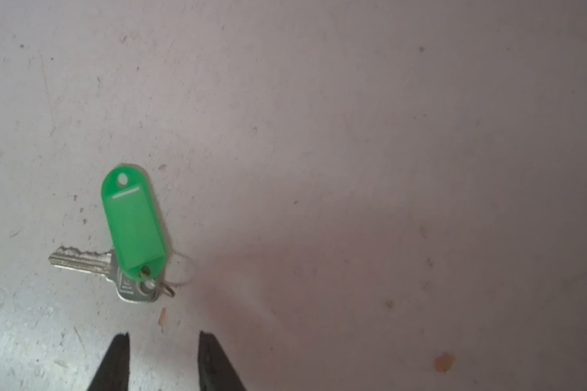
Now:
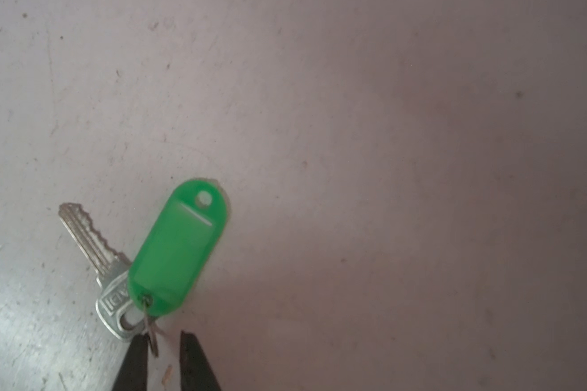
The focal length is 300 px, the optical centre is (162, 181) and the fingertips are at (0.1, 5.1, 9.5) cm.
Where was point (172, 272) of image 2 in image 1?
[146, 242]
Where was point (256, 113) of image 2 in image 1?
[211, 94]
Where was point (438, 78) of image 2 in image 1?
[354, 46]
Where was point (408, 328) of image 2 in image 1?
[357, 250]
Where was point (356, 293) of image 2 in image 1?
[310, 227]
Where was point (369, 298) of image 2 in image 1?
[321, 230]
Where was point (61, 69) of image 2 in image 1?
[54, 83]
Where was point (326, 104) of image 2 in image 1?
[266, 79]
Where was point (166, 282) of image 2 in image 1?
[150, 251]
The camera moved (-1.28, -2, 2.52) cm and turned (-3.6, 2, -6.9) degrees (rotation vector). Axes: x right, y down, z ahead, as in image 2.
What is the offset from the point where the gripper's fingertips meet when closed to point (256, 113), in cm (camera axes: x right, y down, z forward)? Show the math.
In image 1: (211, 94)
Lens distortion: small
Without the rotation = (211, 94) rotated by (3.6, -2, 6.9) degrees = (213, 80)
Parallax in x = 213 − 256 = -43 px
Pixels from centre = 213 − 162 = 51 px
Depth = (focal length × move right − pixels from centre × move ahead) / parallax = (300 × (-1.28) − 51 × 2.52) / (-43) = (-384 − 128.52) / (-43) = -512.52 / (-43) = 11.9 cm
Right of the camera ≈ 3.8 cm
Down from the camera ≈ -2.5 cm
From the fingertips = (right, down, depth) − fingertips = (3.8, -2.5, 11.9) − (0.1, 5.1, 9.5) = (3.7, -7.6, 2.4) cm
Between the fingers? no
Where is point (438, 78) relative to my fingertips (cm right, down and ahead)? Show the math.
In image 1: (354, 46)
Lens distortion: small
Without the rotation = (354, 46) rotated by (3.6, -2, 6.9) degrees = (361, 50)
Parallax in x = 361 − 438 = -77 px
Pixels from centre = 361 − 162 = 199 px
Depth = (focal length × move right − pixels from centre × move ahead) / parallax = (300 × (-1.28) − 199 × 2.52) / (-77) = (-384 − 501.48) / (-77) = -885.48 / (-77) = 11.5 cm
Right of the camera ≈ 10.7 cm
Down from the camera ≈ -3.7 cm
From the fingertips = (right, down, depth) − fingertips = (10.7, -3.7, 11.5) − (0.1, 5.1, 9.5) = (10.6, -8.8, 2.0) cm
Between the fingers? no
